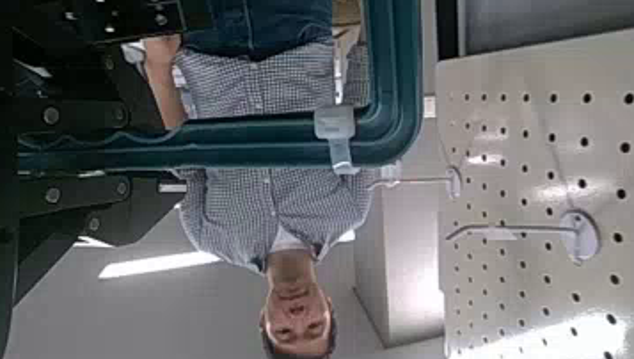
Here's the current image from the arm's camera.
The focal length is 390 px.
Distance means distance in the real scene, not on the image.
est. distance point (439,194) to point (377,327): 252 cm.
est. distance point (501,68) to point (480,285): 22 cm.
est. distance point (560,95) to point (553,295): 16 cm.
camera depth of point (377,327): 274 cm.
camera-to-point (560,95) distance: 26 cm.
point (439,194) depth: 46 cm.
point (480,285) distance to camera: 40 cm.
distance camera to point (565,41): 25 cm.
